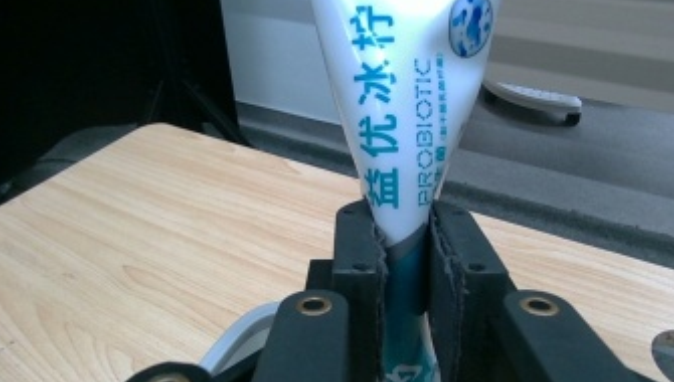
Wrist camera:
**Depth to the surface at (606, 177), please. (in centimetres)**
139.7 centimetres

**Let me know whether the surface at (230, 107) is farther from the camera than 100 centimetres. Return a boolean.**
true

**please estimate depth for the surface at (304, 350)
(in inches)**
2.3 inches

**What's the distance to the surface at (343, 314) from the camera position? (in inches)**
2.7 inches

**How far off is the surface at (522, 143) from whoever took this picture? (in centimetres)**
157.9 centimetres

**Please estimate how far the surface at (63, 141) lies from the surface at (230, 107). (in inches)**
21.8 inches

